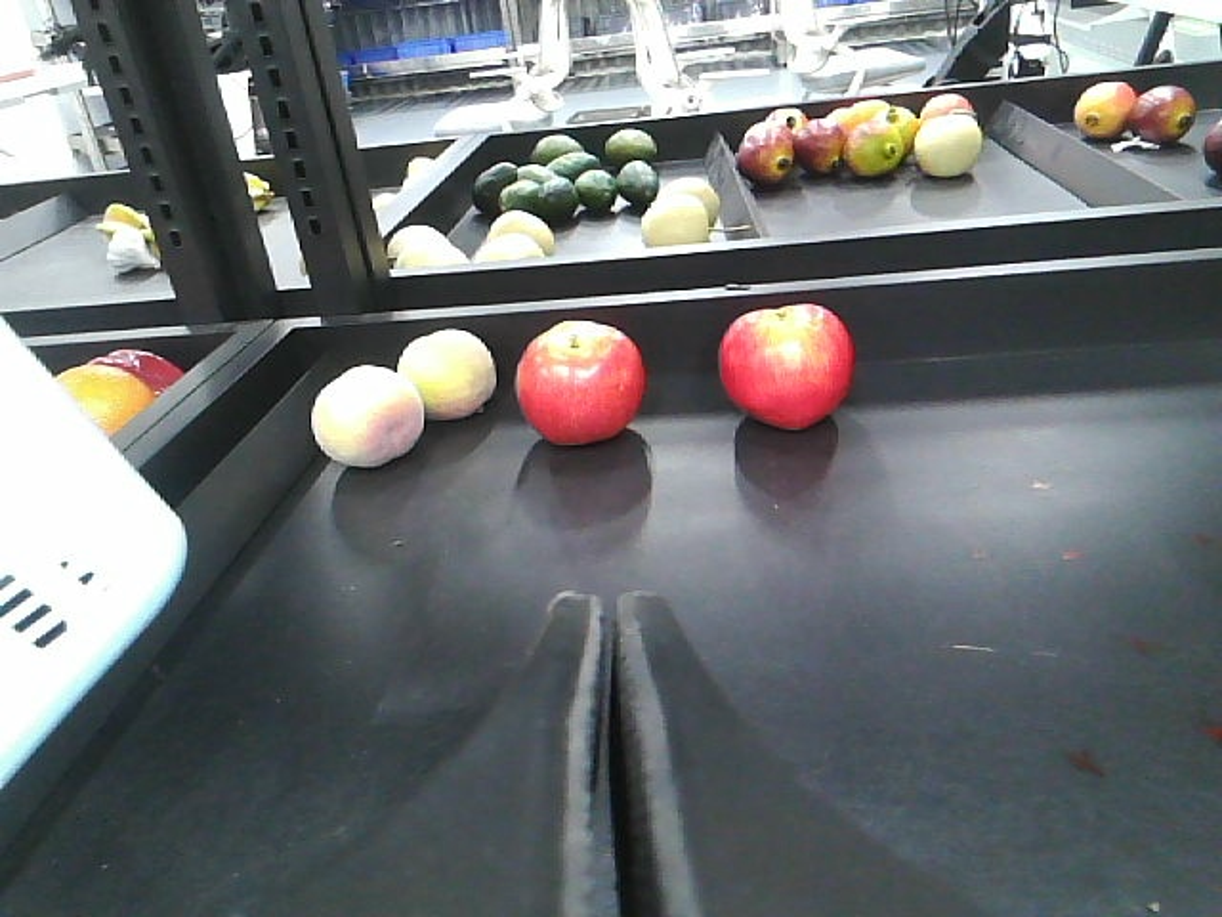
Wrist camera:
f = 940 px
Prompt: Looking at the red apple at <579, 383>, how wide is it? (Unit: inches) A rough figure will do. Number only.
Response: 4

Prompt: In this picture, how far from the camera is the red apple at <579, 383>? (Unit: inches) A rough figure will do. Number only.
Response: 27

